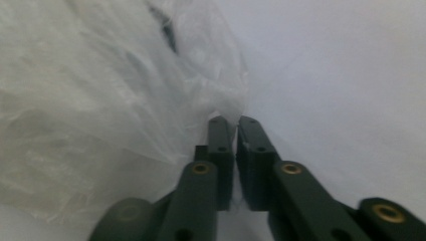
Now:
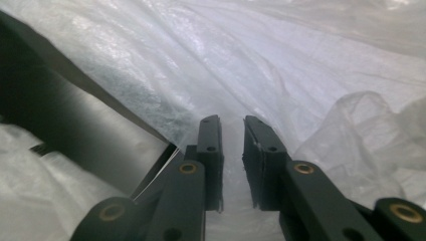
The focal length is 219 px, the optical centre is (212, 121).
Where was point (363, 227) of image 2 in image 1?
on the gripper
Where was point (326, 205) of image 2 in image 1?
on the gripper
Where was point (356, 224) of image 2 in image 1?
on the gripper
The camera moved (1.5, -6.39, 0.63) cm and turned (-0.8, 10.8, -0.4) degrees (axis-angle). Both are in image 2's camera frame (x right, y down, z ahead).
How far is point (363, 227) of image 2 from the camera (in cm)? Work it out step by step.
Match in image 1: it moves with the camera, so can't triangulate
Depth by eye ≈ 4.8 cm
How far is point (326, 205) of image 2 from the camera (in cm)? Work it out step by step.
Match in image 1: it moves with the camera, so can't triangulate
Depth by eye ≈ 5.6 cm
